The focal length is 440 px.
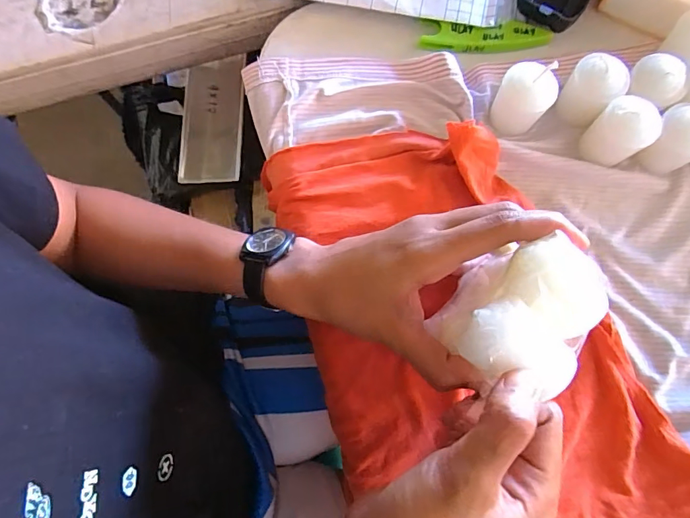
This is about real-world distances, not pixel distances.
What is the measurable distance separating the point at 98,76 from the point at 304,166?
0.216 m

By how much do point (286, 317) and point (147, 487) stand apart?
0.221 metres

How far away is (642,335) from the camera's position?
0.986ft

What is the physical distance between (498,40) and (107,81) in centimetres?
34.1

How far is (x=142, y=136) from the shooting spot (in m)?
0.803

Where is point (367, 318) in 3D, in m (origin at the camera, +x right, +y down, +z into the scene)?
(0.013, 0.034, 0.244)

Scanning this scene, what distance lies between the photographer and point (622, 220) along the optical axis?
1.060 feet

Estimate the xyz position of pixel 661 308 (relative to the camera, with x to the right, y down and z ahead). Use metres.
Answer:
(0.221, 0.034, 0.304)

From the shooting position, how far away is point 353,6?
1.175 ft

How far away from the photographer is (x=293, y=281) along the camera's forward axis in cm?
26.4

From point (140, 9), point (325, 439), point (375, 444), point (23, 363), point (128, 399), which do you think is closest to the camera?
point (23, 363)

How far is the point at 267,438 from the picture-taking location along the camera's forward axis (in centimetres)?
43.3

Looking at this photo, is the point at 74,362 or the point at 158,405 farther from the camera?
the point at 158,405

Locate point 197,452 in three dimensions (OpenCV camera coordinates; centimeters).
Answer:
(-11.1, 14.6, 32.8)

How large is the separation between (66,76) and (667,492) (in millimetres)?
540

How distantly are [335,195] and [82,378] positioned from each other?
0.196 m

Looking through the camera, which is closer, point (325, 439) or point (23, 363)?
point (23, 363)

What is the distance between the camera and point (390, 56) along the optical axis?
0.354m

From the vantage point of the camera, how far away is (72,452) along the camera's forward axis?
20.7cm

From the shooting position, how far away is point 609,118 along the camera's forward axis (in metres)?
0.301

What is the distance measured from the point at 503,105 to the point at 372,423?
24.4cm

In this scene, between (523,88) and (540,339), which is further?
(523,88)

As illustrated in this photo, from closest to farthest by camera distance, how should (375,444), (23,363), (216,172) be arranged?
(23,363)
(375,444)
(216,172)
